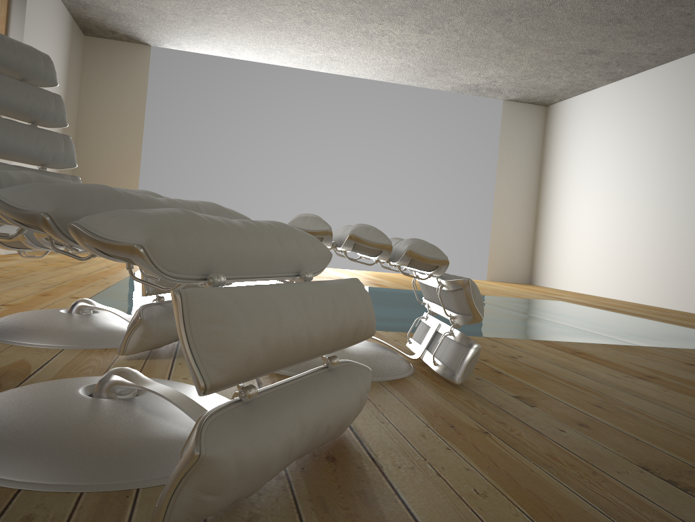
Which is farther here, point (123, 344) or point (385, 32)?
point (385, 32)

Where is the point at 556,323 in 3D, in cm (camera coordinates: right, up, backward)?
(123, -47, -354)

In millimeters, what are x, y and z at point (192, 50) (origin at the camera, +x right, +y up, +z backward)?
(-1846, 2286, -7163)

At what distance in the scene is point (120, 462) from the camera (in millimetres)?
867

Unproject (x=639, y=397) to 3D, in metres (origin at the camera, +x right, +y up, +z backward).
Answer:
(0.84, -0.44, -1.74)

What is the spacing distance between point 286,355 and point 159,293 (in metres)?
0.91

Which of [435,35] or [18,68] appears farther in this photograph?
[435,35]

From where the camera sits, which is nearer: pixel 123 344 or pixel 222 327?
pixel 222 327

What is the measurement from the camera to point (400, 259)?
1632 mm

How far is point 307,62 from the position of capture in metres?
7.20

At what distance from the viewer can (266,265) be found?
99cm

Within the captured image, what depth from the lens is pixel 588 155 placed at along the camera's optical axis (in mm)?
7246

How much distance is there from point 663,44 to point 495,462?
5.69 meters

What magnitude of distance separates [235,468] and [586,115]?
7.52m

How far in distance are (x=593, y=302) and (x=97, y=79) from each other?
594 cm

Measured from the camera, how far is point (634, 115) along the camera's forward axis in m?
6.48

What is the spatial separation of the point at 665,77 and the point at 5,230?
6.28 metres

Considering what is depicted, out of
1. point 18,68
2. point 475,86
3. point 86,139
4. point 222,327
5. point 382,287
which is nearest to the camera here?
point 222,327

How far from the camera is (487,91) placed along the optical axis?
7.77m

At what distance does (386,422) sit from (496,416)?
0.29 m

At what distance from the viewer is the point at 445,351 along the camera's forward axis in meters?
1.73

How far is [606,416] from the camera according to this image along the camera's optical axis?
1.48 meters

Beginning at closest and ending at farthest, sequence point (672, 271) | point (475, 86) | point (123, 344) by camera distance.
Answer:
point (123, 344)
point (672, 271)
point (475, 86)
